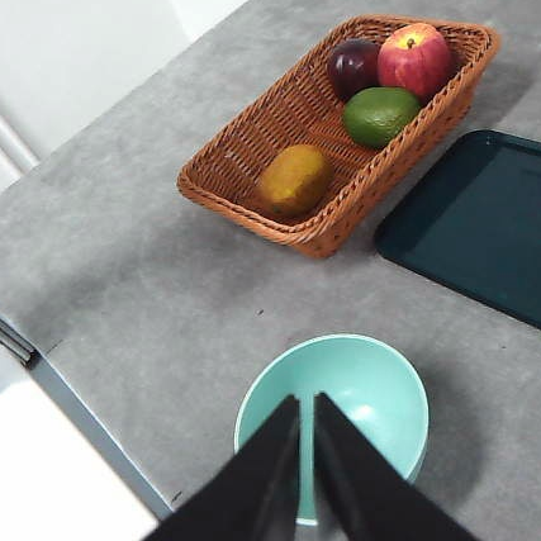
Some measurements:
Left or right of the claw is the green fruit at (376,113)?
right
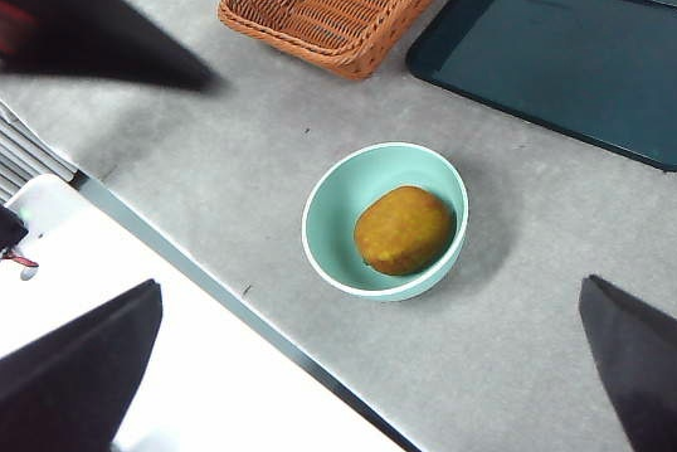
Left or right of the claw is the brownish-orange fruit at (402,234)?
right
